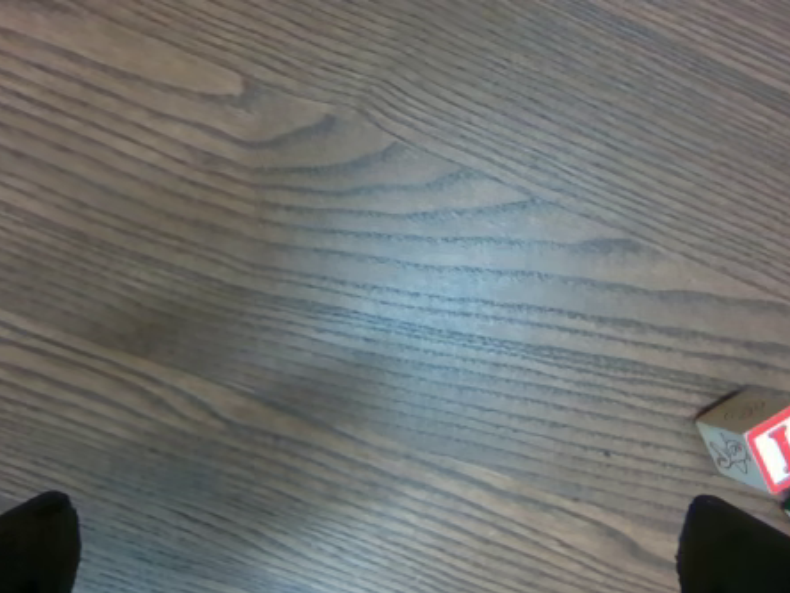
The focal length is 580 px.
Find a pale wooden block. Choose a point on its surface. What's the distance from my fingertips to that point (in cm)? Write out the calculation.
Where the fingertips would meet: at (364, 527), depth ≈ 9.5 cm
Pale wooden block: at (757, 428), depth ≈ 23.5 cm
Ahead = object depth - fingertip depth = 23.5 - 9.5 = 14.0 cm
Right of the fingertips ≈ 16.0 cm
Down from the fingertips ≈ 1.0 cm
Total distance = sqrt(ahead^2 + right^2 + down^2) = sqrt(14.0^2 + 16.0^2 + 1.0^2) = 21.3 cm
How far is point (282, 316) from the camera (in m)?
0.24
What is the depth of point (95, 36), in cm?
22.9
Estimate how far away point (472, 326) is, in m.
0.25
